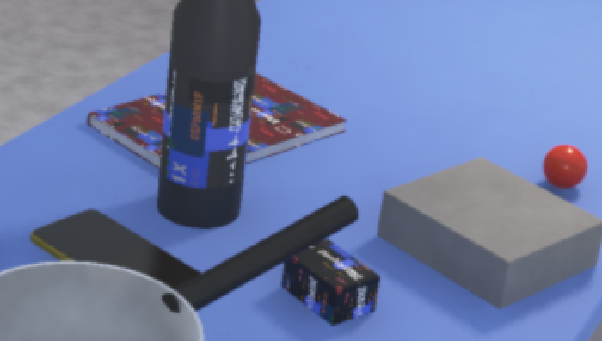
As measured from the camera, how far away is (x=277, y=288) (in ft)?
4.134

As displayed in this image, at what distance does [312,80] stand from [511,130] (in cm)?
22.4

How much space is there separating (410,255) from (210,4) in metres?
0.286

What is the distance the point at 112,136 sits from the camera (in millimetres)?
1470

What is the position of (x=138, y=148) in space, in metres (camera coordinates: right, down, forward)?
(-0.156, -0.020, 1.444)

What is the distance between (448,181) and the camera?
137.0 centimetres

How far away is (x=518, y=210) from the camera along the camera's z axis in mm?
1335

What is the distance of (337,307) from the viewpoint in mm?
1212

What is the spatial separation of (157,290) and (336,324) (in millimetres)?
206

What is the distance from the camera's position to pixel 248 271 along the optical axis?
3.561ft

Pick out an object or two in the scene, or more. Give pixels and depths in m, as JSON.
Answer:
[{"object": "bottle", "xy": [210, 78], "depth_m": 1.268}, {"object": "box", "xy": [491, 231], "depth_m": 1.295}, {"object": "ball", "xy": [565, 166], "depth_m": 1.463}]

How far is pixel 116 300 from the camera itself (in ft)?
3.558

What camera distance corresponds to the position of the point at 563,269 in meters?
1.319

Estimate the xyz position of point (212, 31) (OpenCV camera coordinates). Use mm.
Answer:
(-73, -115, 1249)
